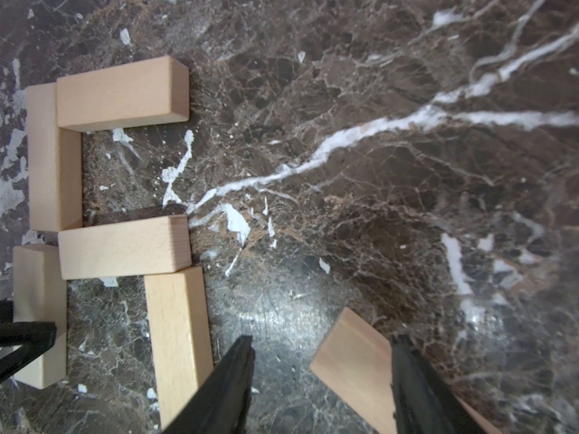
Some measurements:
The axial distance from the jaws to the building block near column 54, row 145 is 9.8 centimetres.
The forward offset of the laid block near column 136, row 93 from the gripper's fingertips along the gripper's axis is 9.1 centimetres.
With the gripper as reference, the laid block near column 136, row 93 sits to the left.
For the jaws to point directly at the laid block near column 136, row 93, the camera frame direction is up.
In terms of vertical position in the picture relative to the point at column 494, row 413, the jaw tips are further up.
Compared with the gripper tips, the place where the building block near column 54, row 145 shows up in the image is higher.
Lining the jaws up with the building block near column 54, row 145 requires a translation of 17.1 centimetres to the left and 4.5 centimetres up.
